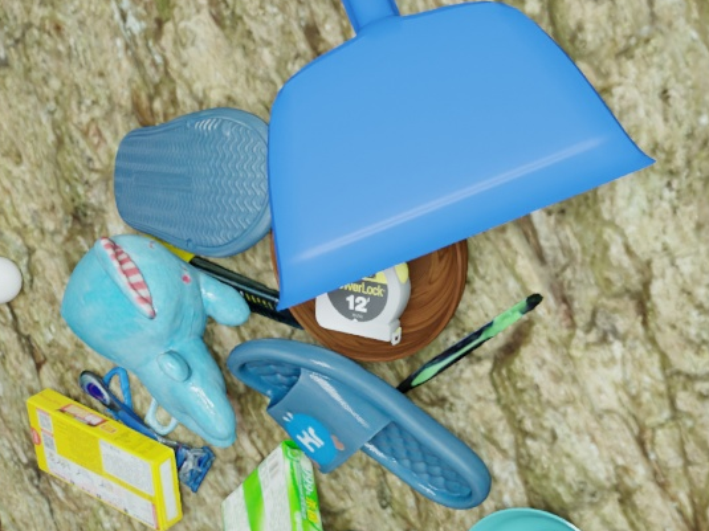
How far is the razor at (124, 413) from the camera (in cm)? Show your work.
Edge pixels: (83, 371), (201, 482)
True span across the line of sight: about 13.5 cm
Span in pixels = sqrt((201 - 83)^2 + (482 - 371)^2) = 162 px
Focal length: about 1220 px
Distance from the camera = focal length * true span / span in pixels = 1220 * 13.5 / 162 = 101.7 cm
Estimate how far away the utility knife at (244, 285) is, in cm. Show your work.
Edge pixels: (160, 239), (300, 327)
True span across the line of sight: about 12.8 cm
Span in pixels = sqrt((300 - 160)^2 + (327 - 239)^2) = 165 px
Distance from the camera = focal length * true span / span in pixels = 1220 * 12.8 / 165 = 94.6 cm
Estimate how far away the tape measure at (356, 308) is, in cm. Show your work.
Edge pixels: (314, 299), (409, 298)
True span across the line of sight: about 6.3 cm
Span in pixels = sqrt((409 - 314)^2 + (299 - 298)^2) = 95 px
Distance from the camera = focal length * true span / span in pixels = 1220 * 6.3 / 95 = 80.9 cm
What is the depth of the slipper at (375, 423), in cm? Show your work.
Edge pixels: (234, 347), (475, 506)
True span across the line of sight: about 20.6 cm
Span in pixels = sqrt((475 - 234)^2 + (506 - 347)^2) = 289 px
Distance from the camera = focal length * true span / span in pixels = 1220 * 20.6 / 289 = 87.0 cm
